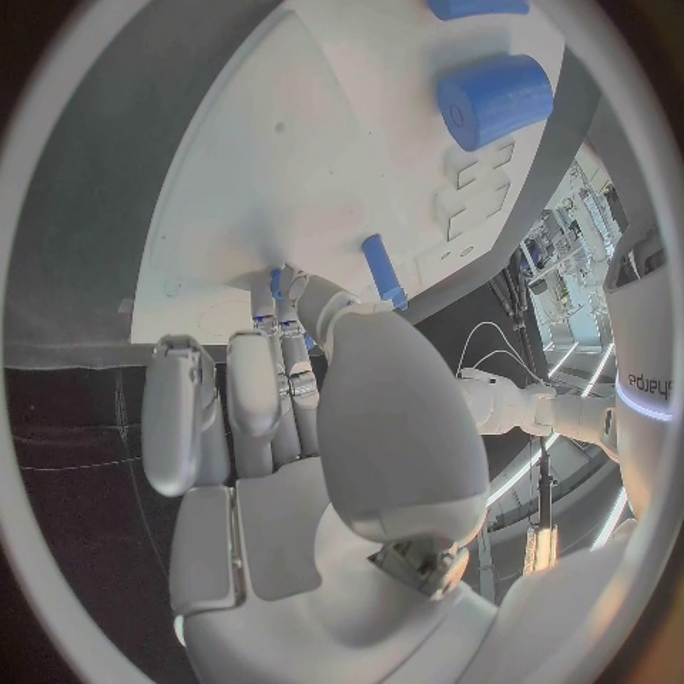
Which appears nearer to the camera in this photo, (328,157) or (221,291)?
(328,157)

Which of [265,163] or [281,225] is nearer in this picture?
[265,163]

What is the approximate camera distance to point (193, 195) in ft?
0.208

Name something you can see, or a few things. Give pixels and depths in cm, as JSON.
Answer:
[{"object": "blue peg", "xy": [382, 272], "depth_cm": 13.2}, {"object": "board", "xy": [328, 158], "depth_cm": 8.0}]

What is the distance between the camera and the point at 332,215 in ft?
0.378

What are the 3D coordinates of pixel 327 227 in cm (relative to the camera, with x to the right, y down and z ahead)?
(-0.6, -6.2, 12.2)

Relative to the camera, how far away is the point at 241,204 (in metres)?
0.081

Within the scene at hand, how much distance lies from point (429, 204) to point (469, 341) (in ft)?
2.349

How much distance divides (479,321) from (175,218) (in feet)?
2.878

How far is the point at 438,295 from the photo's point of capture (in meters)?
0.466

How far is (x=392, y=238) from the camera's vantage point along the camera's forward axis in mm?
163

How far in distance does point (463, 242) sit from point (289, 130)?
0.811 ft

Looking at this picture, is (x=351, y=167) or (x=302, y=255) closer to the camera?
(x=351, y=167)

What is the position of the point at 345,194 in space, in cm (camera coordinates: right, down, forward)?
(0.6, -7.1, 10.4)

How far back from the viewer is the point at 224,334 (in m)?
0.206

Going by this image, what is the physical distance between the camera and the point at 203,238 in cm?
8.6

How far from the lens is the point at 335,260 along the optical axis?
0.160m

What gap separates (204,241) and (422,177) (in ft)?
0.470
